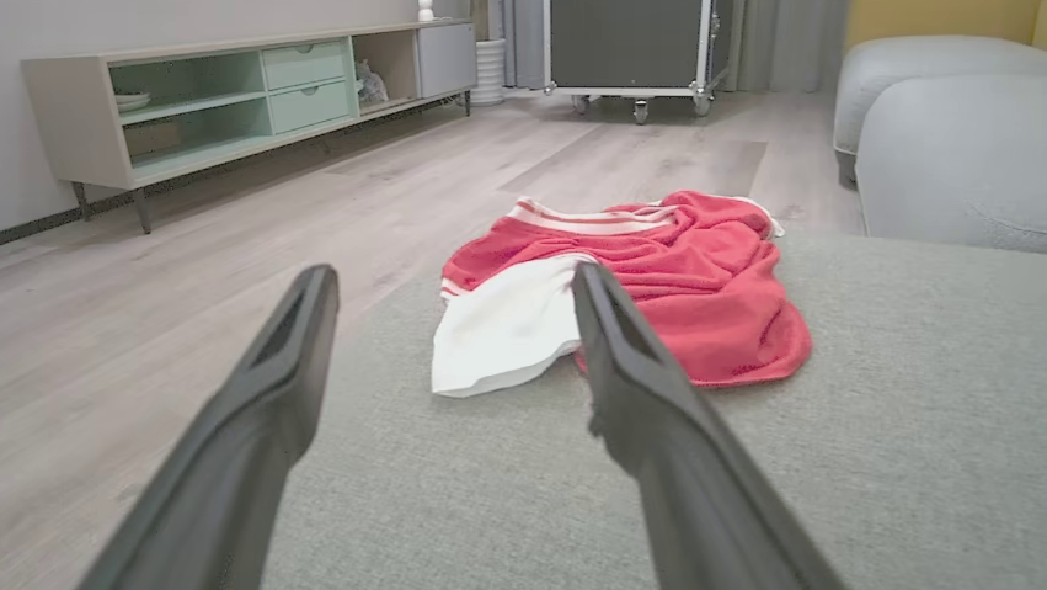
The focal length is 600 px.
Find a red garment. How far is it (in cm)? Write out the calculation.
Position in the image: (689, 253)
Endpoints: (508, 215), (803, 321)
Size in pixels = sqrt((803 - 508)^2 + (321 - 215)^2) = 313 px
Physical size ≈ 17.8 cm
Depth = focal length * physical size / size in pixels = 600 * 17.8 / 313 = 34.1 cm
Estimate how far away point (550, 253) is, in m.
0.378
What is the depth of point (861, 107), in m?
1.626
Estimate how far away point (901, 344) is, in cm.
31.7
